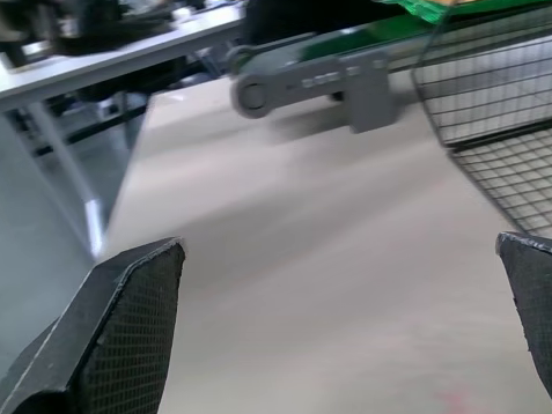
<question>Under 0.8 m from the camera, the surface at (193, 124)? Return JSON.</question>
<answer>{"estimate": true}</answer>
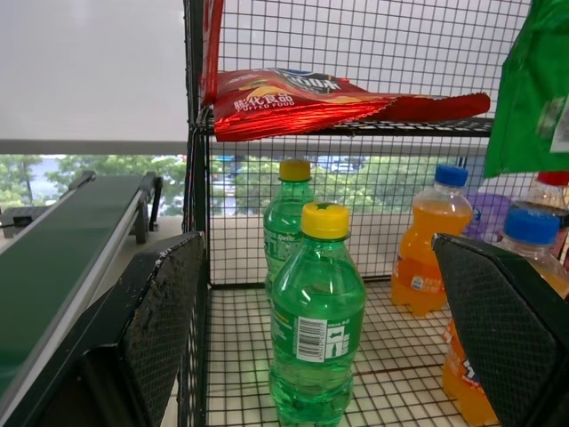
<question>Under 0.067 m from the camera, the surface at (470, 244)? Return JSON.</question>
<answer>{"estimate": false}</answer>
